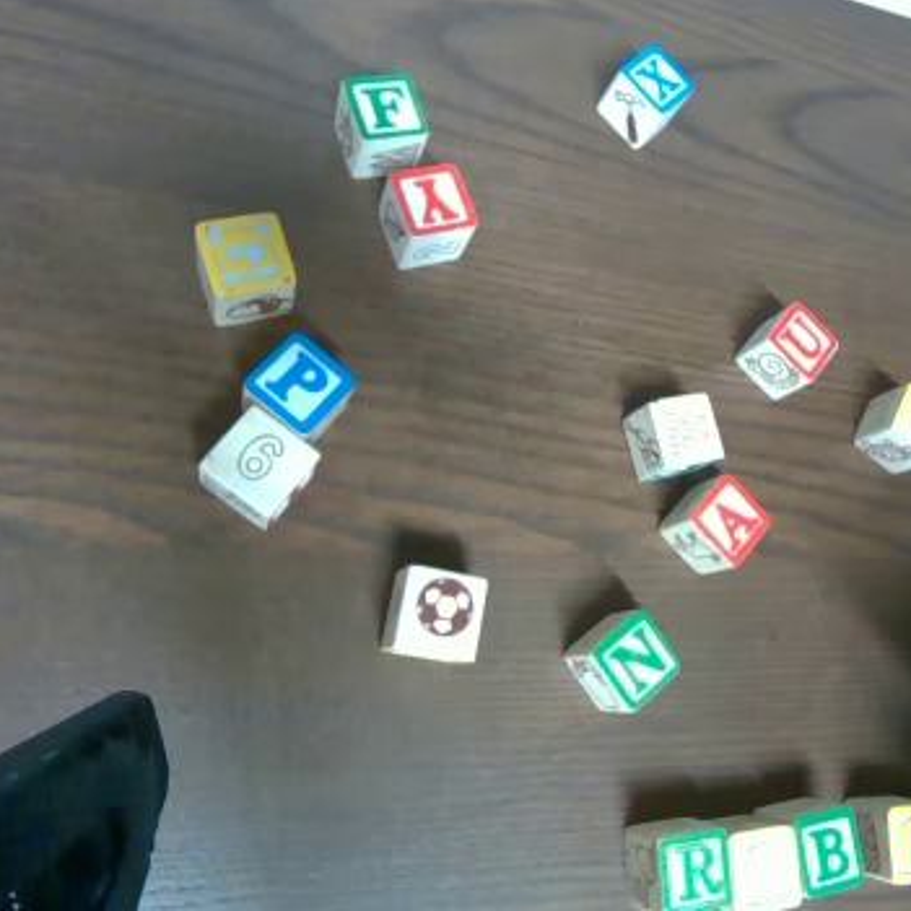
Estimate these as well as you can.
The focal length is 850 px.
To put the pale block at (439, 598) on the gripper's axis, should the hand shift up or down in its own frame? Go down.
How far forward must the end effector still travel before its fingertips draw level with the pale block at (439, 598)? Around 17.8 cm to go.
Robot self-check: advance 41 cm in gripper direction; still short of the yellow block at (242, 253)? No.
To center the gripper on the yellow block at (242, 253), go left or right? Pretty sure it's left.
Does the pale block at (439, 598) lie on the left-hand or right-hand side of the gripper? It's left for the pale block at (439, 598).
